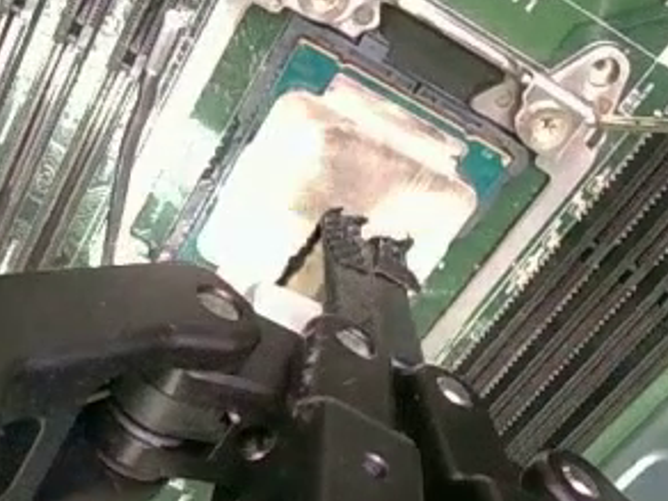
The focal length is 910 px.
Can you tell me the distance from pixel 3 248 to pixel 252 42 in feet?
0.214

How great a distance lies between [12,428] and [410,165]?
96 millimetres

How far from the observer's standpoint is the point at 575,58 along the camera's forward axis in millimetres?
166

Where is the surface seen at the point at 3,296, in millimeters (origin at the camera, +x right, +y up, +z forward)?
(-34, -5, 91)

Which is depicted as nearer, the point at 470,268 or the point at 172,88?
the point at 172,88

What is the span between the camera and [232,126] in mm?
169

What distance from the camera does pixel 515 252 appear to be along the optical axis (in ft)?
0.608

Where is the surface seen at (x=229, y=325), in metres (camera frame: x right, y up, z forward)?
(-0.013, -0.009, 0.109)

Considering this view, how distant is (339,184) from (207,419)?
0.074m

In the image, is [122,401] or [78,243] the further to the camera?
[78,243]

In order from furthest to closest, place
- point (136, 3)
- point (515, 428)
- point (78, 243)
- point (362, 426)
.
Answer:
point (515, 428) > point (78, 243) > point (136, 3) > point (362, 426)

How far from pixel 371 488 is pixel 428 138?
93 mm

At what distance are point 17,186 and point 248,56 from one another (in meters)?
0.052

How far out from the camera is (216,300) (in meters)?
0.114

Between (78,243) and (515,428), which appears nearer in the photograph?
(78,243)

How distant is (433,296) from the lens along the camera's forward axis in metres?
0.189

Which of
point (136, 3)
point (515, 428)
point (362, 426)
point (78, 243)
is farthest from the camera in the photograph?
point (515, 428)

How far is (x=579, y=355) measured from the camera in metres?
0.198

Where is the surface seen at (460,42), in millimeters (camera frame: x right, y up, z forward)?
(22, 36, 162)

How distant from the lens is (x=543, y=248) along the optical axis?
0.608ft

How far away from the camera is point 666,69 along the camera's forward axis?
0.554ft

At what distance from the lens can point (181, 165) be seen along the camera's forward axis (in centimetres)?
17.3

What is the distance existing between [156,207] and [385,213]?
4.4 centimetres
